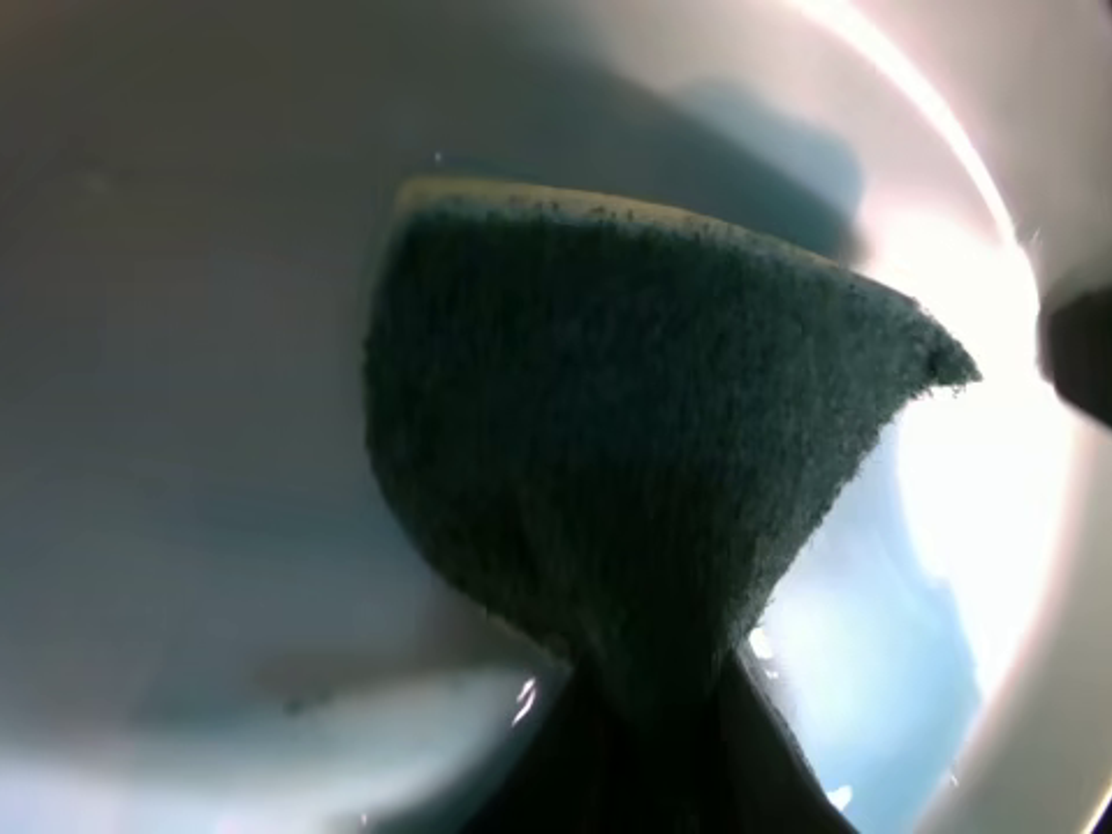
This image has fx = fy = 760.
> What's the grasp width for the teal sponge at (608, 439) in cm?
5.5 cm
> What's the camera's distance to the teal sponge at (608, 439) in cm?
7.8 cm
